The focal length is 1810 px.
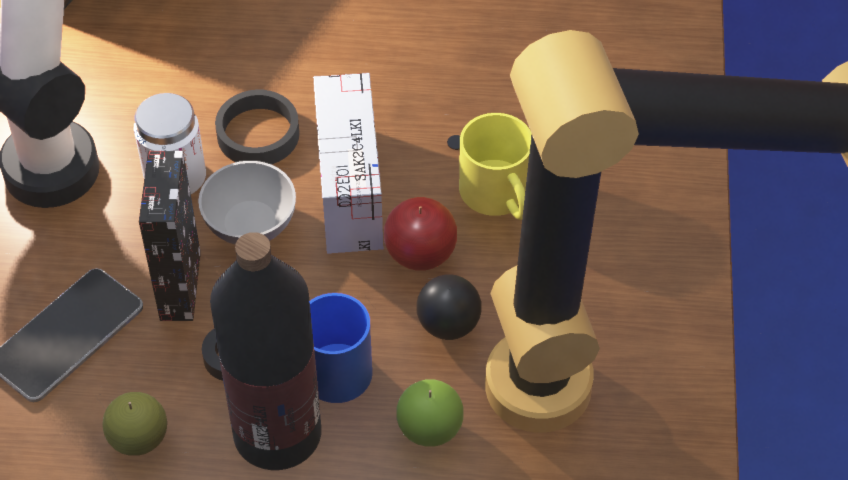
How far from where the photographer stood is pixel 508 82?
206.9cm

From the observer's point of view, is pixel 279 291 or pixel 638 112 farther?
pixel 279 291

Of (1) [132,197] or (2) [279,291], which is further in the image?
(1) [132,197]

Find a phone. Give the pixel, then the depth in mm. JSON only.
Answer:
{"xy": [66, 334], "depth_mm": 1856}

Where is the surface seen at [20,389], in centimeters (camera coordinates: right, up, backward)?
(-40.5, -15.0, -181.6)

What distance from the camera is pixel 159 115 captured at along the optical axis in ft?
6.234

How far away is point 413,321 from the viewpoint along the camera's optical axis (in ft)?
6.148

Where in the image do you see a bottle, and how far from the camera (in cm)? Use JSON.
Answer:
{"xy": [267, 356], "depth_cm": 160.6}

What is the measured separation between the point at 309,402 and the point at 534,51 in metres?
0.438

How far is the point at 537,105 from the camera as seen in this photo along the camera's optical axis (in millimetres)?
1448

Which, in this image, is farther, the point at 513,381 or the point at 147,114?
the point at 147,114

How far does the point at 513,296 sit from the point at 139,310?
41.6cm

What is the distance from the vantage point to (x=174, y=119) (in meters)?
1.897

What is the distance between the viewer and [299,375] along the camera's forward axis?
5.433ft

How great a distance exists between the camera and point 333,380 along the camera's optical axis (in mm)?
1781

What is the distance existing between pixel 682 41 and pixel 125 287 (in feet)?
2.322

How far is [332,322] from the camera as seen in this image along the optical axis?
5.974 ft

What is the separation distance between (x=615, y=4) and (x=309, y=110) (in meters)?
0.392

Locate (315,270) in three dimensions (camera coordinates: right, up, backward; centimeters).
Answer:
(-11.5, -3.2, -191.3)
